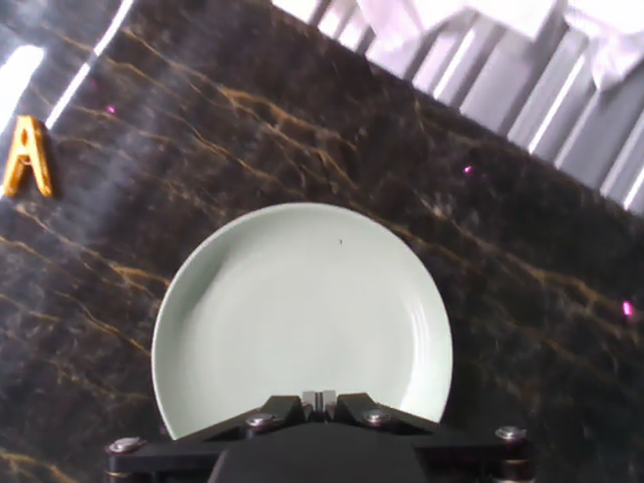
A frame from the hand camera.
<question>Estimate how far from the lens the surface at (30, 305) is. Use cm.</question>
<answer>43.0</answer>
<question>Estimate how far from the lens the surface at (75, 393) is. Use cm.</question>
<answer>42.7</answer>
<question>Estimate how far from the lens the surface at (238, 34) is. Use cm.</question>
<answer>44.0</answer>
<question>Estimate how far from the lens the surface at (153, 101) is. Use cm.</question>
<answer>43.7</answer>
